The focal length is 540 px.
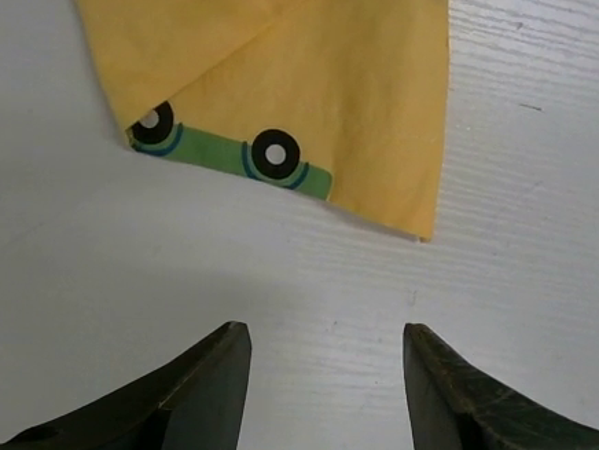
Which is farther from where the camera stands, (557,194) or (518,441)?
(557,194)

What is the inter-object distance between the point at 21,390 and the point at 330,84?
167 mm

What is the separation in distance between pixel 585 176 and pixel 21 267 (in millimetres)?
220

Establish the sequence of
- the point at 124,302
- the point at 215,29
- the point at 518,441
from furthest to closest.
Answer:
the point at 124,302 → the point at 215,29 → the point at 518,441

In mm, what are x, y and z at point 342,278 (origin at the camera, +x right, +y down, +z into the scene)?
(17, 22, 213)

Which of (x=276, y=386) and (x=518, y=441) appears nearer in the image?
(x=518, y=441)

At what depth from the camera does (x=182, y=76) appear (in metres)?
0.191

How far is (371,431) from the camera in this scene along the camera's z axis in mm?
232

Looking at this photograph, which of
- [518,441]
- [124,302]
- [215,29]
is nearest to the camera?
[518,441]

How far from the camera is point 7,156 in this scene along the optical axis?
0.194 meters

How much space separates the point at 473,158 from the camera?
20.5cm

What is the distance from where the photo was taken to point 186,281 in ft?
0.686

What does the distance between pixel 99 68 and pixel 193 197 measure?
5.2 cm

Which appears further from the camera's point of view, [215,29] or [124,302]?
[124,302]

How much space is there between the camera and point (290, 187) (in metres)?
0.203

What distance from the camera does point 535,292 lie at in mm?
221

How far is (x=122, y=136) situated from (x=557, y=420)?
16.7cm

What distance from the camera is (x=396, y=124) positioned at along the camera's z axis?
7.79 inches

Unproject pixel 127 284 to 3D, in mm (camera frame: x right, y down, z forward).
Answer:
(-65, 23, 208)

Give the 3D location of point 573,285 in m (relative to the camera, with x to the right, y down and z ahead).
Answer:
(0.119, 0.026, 0.222)

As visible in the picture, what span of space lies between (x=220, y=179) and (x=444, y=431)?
0.136 meters

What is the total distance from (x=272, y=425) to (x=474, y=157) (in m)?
0.139

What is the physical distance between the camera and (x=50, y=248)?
0.202 metres
